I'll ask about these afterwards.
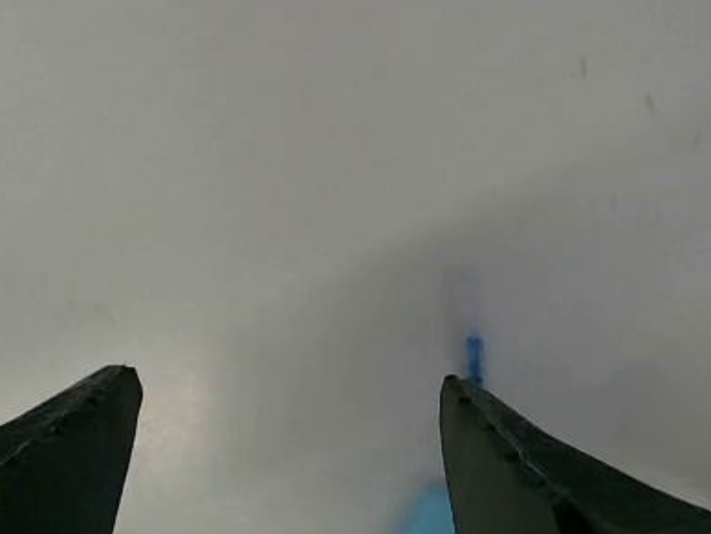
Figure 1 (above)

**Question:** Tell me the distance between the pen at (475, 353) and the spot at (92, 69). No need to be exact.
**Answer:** Estimated: 23cm.

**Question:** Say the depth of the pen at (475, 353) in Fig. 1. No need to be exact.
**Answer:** 34cm, roughly.

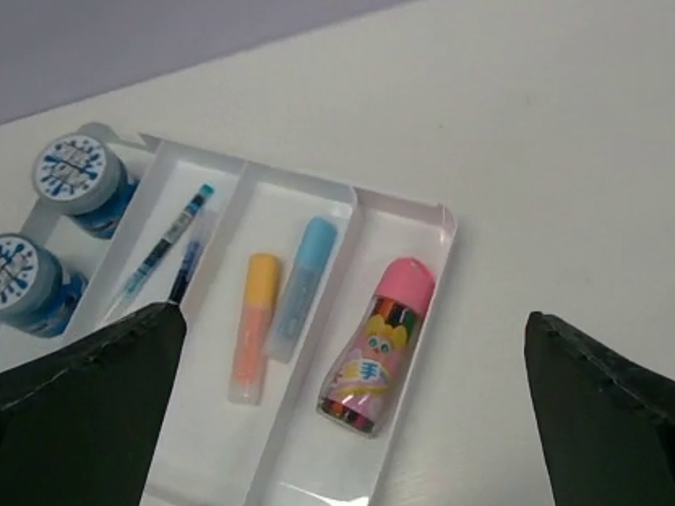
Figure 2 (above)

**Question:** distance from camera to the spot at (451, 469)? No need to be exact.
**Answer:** Around 45cm.

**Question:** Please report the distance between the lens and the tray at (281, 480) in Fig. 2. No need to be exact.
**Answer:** Maybe 46cm.

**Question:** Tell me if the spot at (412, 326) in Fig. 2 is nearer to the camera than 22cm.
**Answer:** No.

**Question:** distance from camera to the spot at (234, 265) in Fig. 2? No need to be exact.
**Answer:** About 53cm from the camera.

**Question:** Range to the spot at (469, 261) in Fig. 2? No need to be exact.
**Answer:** The depth is 51cm.

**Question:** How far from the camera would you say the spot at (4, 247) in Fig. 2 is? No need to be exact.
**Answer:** Roughly 49cm from the viewpoint.

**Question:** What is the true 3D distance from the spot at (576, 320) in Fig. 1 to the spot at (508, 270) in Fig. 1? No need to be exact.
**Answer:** Roughly 4cm in a straight line.

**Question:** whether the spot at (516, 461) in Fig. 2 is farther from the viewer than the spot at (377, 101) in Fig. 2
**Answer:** No.

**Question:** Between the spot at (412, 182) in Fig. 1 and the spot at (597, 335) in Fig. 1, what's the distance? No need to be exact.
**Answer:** ~11cm

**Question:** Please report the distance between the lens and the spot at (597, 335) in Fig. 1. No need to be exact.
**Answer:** About 35cm.

